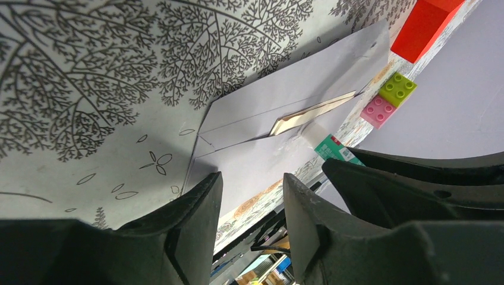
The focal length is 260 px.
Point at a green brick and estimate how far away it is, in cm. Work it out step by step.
Position in the image: (399, 86)
Endpoints: (387, 100), (406, 78)
Size in the image = √((406 − 387)² + (100 − 78)²) = 29 px
Real size ≈ 3.5 cm
Depth = focal length × real size ÷ size in the image = 260 × 3.5 ÷ 29 = 31.4 cm
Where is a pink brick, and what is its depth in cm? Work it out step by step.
Position in the image: (378, 111)
Endpoints: (369, 122), (386, 101)
Size in the image = √((386 − 369)² + (122 − 101)²) = 27 px
Real size ≈ 3.6 cm
Depth = focal length × real size ÷ size in the image = 260 × 3.6 ÷ 27 = 34.7 cm
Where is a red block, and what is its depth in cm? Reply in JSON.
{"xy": [432, 13], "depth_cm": 19.1}
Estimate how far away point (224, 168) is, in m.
0.15
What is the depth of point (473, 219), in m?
0.14
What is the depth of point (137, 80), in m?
0.07
